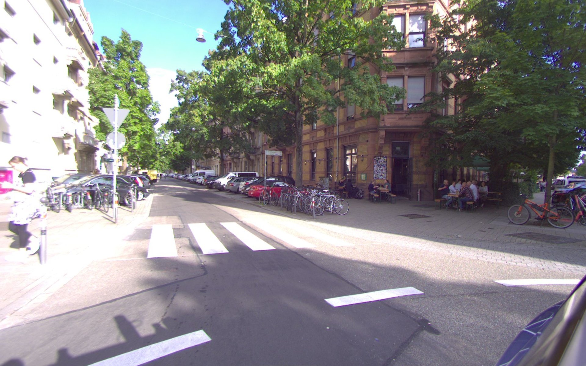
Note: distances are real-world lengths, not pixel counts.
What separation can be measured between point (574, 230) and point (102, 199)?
52.9 ft

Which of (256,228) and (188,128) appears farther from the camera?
(188,128)

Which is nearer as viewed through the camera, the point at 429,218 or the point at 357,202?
the point at 429,218

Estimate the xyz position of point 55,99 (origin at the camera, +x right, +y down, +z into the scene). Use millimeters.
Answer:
(-18054, -5956, 23368)

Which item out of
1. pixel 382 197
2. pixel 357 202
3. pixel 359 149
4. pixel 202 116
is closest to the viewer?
pixel 357 202

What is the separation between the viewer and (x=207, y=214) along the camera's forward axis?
455 inches

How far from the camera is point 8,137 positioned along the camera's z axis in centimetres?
1626

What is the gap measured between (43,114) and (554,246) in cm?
2791

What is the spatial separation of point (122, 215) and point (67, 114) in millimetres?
21590

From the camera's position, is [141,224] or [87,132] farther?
[87,132]

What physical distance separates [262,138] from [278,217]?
29161mm

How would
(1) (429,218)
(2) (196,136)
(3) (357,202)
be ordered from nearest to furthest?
(1) (429,218), (3) (357,202), (2) (196,136)

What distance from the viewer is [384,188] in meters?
17.2

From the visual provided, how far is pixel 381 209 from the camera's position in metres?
13.9

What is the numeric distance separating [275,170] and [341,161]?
1391 cm

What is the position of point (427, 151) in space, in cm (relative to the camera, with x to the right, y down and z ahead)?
(866, -171, 1901)

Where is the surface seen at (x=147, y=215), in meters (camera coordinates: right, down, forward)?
(-5.33, 1.30, 11.45)

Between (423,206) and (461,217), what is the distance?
409 centimetres

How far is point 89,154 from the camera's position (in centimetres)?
3422

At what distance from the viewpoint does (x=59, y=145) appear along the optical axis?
24734 millimetres

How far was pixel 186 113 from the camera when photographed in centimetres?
3533

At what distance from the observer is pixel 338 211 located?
1326cm

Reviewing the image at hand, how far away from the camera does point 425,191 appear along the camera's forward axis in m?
18.9
